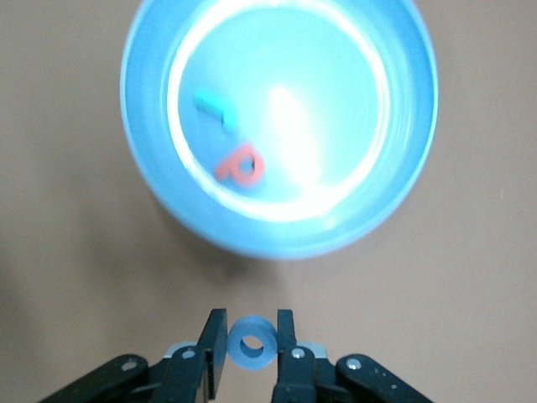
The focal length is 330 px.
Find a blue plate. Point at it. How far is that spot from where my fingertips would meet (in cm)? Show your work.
Where the fingertips would meet: at (250, 328), depth ≈ 16.4 cm
Blue plate: at (280, 117), depth ≈ 22.3 cm
Ahead = object depth − fingertip depth = 22.3 − 16.4 = 5.9 cm
Right of the fingertips ≈ 1.7 cm
Down from the fingertips ≈ -12.3 cm
Total distance = √(ahead² + right² + down²) = √(5.9² + 1.7² + (-12.3)²) = 13.7 cm
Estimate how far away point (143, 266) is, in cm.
22.8
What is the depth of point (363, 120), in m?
0.227
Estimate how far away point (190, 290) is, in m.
0.233
